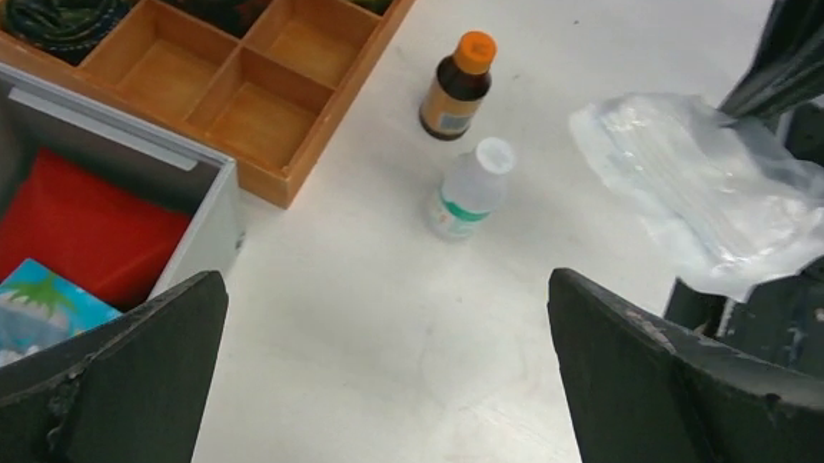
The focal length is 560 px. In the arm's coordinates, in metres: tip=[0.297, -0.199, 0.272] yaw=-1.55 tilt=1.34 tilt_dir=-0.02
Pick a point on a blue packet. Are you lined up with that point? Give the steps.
Blue packet: pixel (37, 309)
Going straight down, the gripper lands at: (328, 402)
Offset right in the picture ~ -0.159 m
Offset up in the picture ~ 0.033 m
Picture right, in the arm's axes = (cos(yaw), sin(yaw)) = (cos(-1.55), sin(-1.55)) = (0.021, -1.000)
Picture up, in the arm's axes = (-sin(yaw), cos(yaw)) = (1.000, 0.021)
Move = offset right * picture right + offset up * picture up = -0.159 * (0.021, -1.000) + 0.033 * (1.000, 0.021) = (0.030, 0.160) m
Goal = tip + move = (0.297, -0.199) + (0.030, 0.160) = (0.327, -0.039) m
Length of the move = sqrt(0.030**2 + 0.160**2) = 0.163 m
Lined up (within 0.02 m)? 0.163 >= 0.02, so no
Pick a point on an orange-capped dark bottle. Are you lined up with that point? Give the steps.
Orange-capped dark bottle: pixel (461, 85)
Going straight down, the gripper lands at: (328, 402)
Offset right in the picture ~ 0.086 m
Offset up in the picture ~ 0.219 m
Picture right, in the arm's axes = (cos(yaw), sin(yaw)) = (cos(-1.55), sin(-1.55)) = (0.021, -1.000)
Picture up, in the arm's axes = (-sin(yaw), cos(yaw)) = (1.000, 0.021)
Move = offset right * picture right + offset up * picture up = 0.086 * (0.021, -1.000) + 0.219 * (1.000, 0.021) = (0.221, -0.081) m
Goal = tip + move = (0.297, -0.199) + (0.221, -0.081) = (0.518, -0.280) m
Length of the move = sqrt(0.221**2 + (-0.081)**2) = 0.235 m
Lined up (within 0.02 m)? 0.235 >= 0.02, so no
